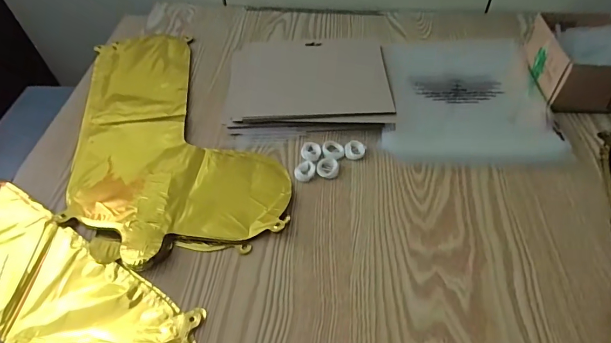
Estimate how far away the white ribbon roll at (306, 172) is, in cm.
44.3
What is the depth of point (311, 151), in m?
0.458
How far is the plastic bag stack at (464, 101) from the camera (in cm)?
51.6
